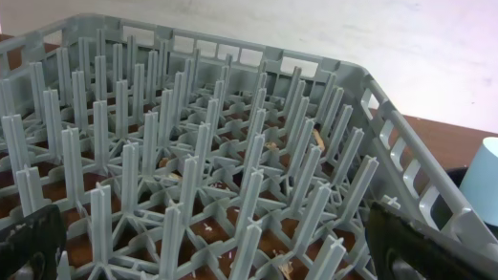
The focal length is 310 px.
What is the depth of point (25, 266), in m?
0.078
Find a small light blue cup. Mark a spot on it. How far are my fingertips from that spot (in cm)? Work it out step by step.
Where the fingertips would meet: pixel (214, 220), depth: about 9.5 cm
Small light blue cup: pixel (491, 183), depth: about 34.2 cm
Ahead = object depth - fingertip depth = 34.2 - 9.5 = 24.7 cm
Right of the fingertips: about 30.6 cm
Down from the fingertips: about 4.7 cm
Total distance = sqrt(ahead^2 + right^2 + down^2) = sqrt(24.7^2 + 30.6^2 + 4.7^2) = 39.6 cm
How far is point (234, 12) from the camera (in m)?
0.570
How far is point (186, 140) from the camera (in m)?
0.398
